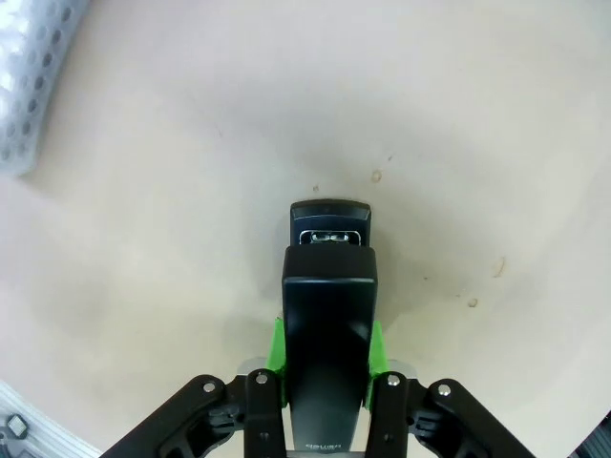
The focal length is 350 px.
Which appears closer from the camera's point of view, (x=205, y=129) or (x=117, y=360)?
(x=205, y=129)

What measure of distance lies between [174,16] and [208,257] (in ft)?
0.367

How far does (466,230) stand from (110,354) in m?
0.209

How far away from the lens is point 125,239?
0.156 meters

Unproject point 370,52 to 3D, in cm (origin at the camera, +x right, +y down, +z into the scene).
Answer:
(2.6, -7.5, 12.5)

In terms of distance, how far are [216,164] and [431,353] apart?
0.462 ft

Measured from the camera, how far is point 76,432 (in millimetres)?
212

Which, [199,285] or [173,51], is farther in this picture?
[199,285]

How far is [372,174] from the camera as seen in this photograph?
0.141 m

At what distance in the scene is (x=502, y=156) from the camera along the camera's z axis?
13.4cm

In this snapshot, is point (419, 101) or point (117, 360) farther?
point (117, 360)

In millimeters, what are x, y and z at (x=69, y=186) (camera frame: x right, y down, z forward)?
(-123, -26, 149)

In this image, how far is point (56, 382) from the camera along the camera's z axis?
0.639 feet

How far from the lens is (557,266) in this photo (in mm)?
149

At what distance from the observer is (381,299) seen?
0.518ft

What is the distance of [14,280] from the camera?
6.72 inches

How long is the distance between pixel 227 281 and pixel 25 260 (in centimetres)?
13.9
